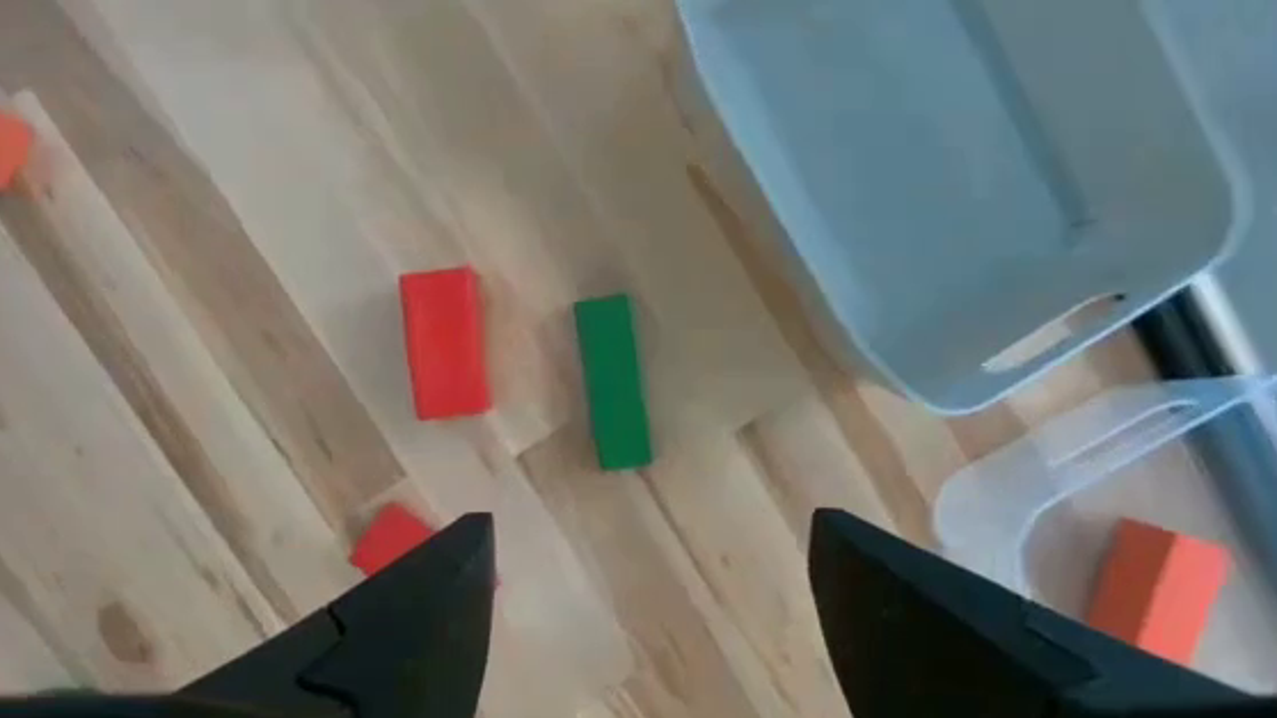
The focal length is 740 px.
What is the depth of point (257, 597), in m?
0.34
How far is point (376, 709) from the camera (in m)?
0.06
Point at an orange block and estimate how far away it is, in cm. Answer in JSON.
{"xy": [1163, 575], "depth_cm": 32.0}
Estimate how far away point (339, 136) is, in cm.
32.5
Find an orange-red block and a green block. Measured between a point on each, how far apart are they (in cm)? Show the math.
Orange-red block: at (442, 328), depth ≈ 30.4 cm
Green block: at (605, 316), depth ≈ 32.1 cm
Gap across the image ≈ 6.7 cm
Depth gap = 32.1 - 30.4 = 1.7 cm
Total distance = √(gap across the image² + depth gap²) = √(6.7² + 1.7²) = 6.9 cm
